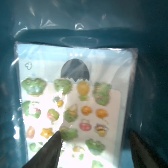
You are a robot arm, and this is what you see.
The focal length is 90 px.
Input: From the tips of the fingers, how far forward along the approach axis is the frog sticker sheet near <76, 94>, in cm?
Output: 1.3cm
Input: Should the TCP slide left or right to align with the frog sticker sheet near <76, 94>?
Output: left
